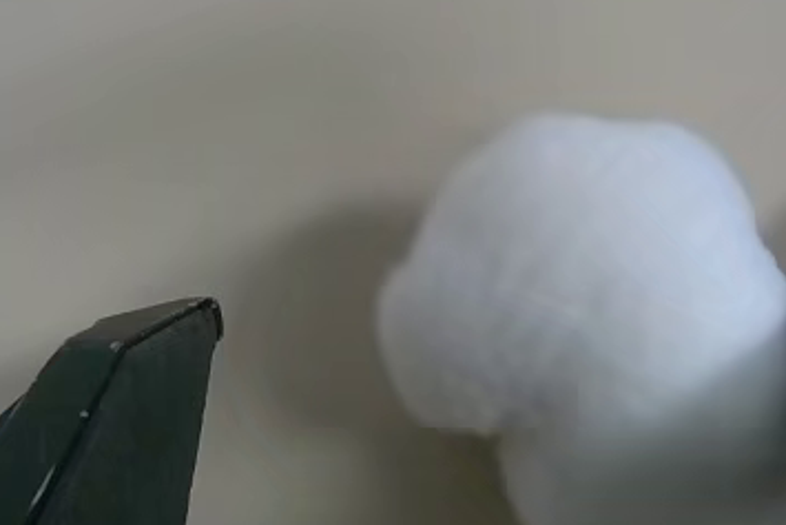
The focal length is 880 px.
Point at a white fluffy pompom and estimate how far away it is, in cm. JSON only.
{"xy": [585, 311], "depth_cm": 9.2}
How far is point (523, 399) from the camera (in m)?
0.097
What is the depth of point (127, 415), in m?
0.074
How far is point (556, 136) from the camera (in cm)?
10.1
